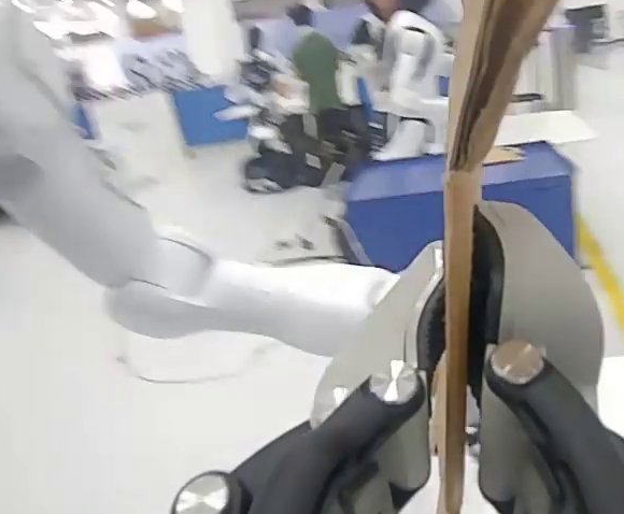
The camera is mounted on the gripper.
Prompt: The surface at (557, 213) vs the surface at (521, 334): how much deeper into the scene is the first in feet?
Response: 3.8

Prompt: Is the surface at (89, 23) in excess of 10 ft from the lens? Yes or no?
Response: yes

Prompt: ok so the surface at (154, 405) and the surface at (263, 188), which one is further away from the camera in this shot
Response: surface at (263, 188)

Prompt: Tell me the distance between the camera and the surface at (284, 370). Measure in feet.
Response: 7.9

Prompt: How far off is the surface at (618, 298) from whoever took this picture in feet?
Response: 7.0

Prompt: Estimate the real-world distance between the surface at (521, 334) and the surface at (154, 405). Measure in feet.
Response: 7.9

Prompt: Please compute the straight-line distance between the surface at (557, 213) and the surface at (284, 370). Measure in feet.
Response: 4.9

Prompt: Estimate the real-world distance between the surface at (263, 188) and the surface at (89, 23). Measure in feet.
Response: 10.1

